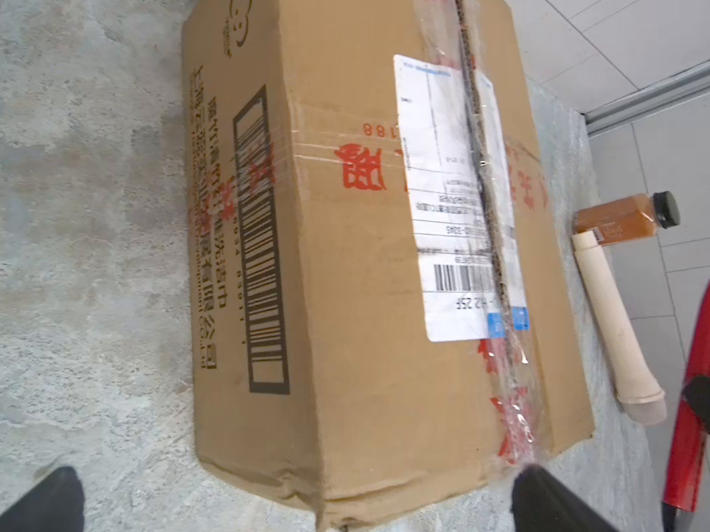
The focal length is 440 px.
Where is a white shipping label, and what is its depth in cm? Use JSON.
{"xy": [452, 237], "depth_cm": 20.7}
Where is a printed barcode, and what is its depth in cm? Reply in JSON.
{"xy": [457, 278], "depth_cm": 20.3}
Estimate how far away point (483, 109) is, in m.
0.233
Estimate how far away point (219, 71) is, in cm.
24.5
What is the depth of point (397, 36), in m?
0.220
